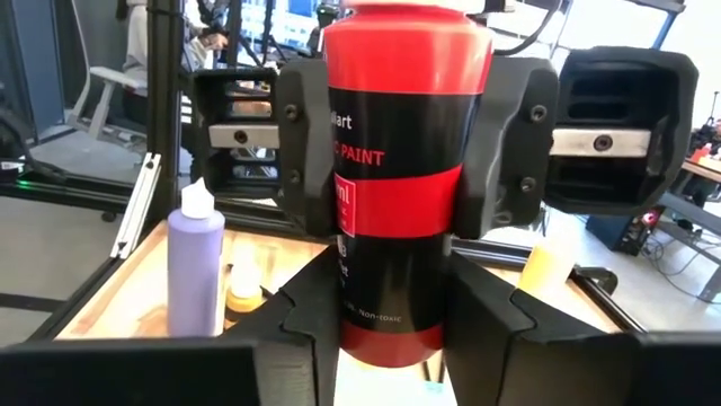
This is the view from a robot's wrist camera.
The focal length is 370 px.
Question: Find the depth of the purple bottle at (194, 265). Answer in millimeters.
Answer: 338

Question: How much distance separates the camera from the surface at (412, 329)? Answer in millimeters.
Answer: 86

Question: Does the camera see the surface at (599, 300) from a shorter distance than the surface at (166, 91)?
Answer: Nope.

